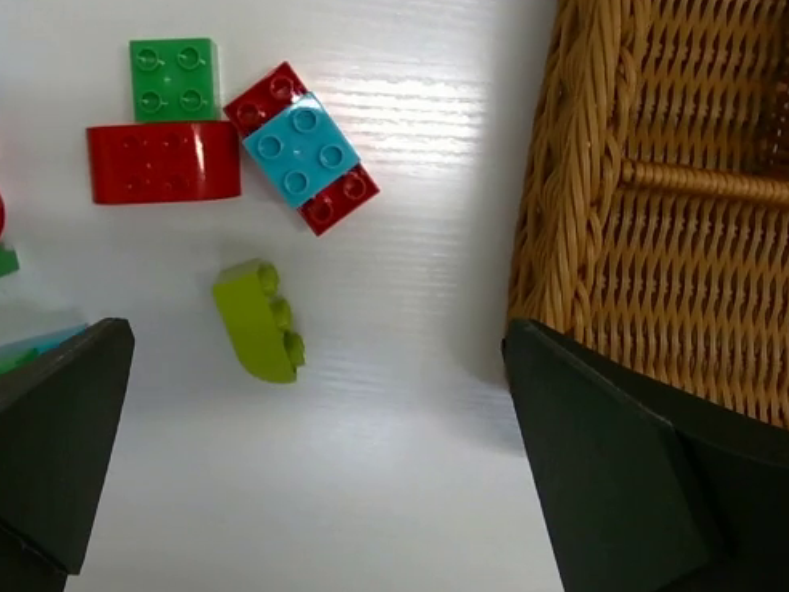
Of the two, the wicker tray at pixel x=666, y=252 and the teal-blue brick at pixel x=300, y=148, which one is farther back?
the wicker tray

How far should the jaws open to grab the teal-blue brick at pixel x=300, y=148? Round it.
3 cm

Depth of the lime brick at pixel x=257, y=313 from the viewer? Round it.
24 cm

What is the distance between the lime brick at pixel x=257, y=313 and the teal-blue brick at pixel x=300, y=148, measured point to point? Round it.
7 cm

